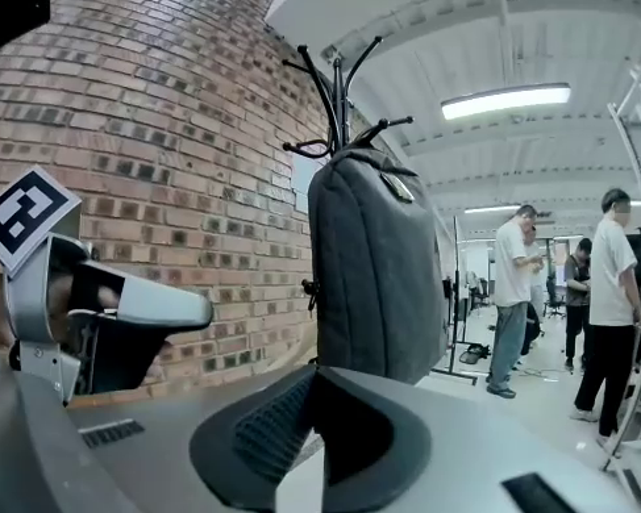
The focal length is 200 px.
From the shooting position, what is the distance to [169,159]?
504mm

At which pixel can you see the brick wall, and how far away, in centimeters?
(166, 132), 48.8 centimeters

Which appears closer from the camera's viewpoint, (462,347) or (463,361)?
(463,361)

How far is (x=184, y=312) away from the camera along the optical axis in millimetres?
128

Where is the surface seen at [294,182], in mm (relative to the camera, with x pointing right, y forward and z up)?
(-122, 896, 348)

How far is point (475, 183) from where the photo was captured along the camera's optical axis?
276.8cm

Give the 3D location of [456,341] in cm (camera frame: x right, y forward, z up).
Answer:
(135.4, 164.5, -83.1)

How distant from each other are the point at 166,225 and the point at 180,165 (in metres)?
0.203

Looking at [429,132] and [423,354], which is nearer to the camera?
[423,354]

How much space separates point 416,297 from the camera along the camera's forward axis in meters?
0.256

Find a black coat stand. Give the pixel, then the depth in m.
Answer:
[336,91], 0.460 m

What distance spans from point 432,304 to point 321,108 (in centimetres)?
127.8

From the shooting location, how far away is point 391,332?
0.764ft

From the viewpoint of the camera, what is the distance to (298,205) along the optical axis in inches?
35.73

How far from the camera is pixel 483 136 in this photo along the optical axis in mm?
1828

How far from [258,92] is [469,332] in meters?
3.970

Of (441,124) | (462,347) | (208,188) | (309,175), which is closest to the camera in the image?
(208,188)

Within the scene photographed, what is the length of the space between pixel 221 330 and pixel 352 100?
1758mm

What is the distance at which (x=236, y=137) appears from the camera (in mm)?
678
